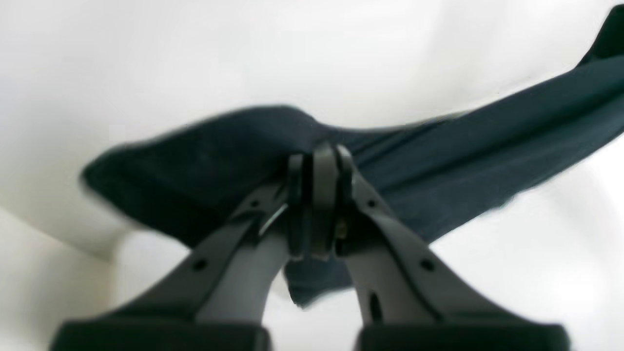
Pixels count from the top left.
Input: Between the spot at pixel (407, 316) and the spot at pixel (438, 282), what's the distance (inches)?
Output: 0.4 inches or so.
Input: the spot at pixel (603, 320) or the spot at pixel (438, 282) nearer to camera
Output: The spot at pixel (438, 282), by the look of it.
Input: Do you think the spot at pixel (407, 316) or the spot at pixel (603, 303) is closer to the camera?
Output: The spot at pixel (407, 316), by the look of it.
Input: I need the actual distance from the spot at pixel (603, 303) to the spot at pixel (391, 275), not the on-screen one. In inches, please.
Output: About 22.8 inches apart.
